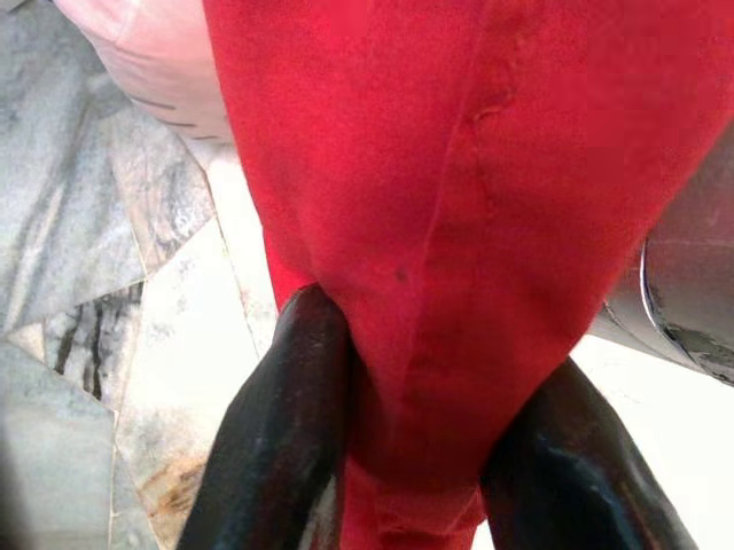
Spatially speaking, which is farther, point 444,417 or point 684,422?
point 684,422

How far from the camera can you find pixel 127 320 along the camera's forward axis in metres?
0.725

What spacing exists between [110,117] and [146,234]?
199 mm

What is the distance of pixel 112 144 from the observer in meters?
0.734

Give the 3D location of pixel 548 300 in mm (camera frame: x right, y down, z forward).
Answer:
(22, 3, 57)

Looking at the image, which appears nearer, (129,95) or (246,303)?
(129,95)

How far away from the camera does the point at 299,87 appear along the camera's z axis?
0.062 metres

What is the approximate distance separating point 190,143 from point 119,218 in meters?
0.165

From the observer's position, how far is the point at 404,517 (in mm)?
82

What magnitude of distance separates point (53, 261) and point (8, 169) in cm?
17.8

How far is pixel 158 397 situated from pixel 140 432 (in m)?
0.066

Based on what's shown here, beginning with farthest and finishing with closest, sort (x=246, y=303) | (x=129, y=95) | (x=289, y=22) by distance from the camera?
(x=246, y=303), (x=129, y=95), (x=289, y=22)

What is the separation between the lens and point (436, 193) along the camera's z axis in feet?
0.180

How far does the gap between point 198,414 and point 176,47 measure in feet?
1.684

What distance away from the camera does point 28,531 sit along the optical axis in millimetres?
761

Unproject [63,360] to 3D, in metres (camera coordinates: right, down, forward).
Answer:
(-0.492, 0.142, 0.743)

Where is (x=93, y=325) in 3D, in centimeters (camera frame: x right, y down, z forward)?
(-43.9, 8.5, 73.5)

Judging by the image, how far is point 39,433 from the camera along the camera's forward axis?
2.465ft

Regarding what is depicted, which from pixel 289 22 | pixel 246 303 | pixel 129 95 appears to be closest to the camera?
pixel 289 22

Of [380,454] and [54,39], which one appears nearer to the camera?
[380,454]

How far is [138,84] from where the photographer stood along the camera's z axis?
49.0cm

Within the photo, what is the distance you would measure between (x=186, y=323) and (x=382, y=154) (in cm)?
71.7

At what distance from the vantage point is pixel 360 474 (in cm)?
7.7
